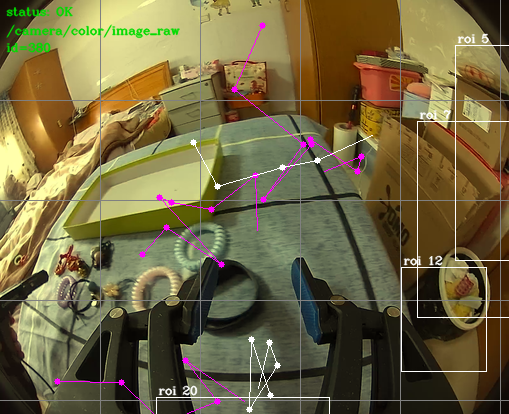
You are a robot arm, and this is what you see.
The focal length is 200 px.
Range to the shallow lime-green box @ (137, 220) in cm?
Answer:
19.5
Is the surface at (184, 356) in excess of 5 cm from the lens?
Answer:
Yep
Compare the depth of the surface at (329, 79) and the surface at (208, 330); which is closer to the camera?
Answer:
surface at (208, 330)
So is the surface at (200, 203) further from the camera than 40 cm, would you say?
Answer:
Nope
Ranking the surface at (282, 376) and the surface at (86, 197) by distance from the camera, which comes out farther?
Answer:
surface at (86, 197)
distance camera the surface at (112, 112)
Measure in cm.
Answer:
138.9
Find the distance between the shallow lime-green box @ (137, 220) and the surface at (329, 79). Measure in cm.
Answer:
102.8
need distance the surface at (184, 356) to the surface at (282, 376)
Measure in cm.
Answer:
7.4
